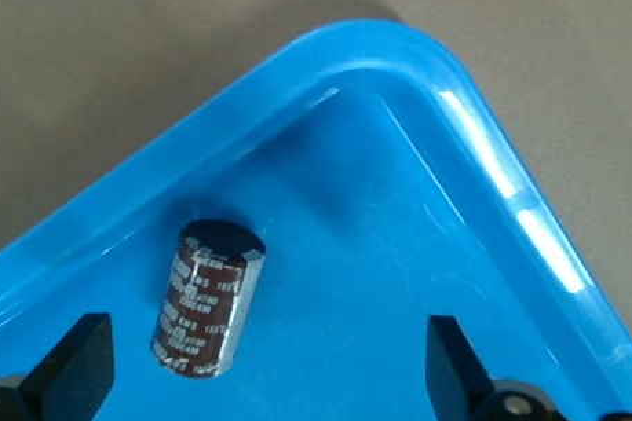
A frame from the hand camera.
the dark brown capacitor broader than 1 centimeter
Yep
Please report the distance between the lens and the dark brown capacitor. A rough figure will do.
~17 centimeters
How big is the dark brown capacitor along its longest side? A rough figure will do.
~5 centimeters
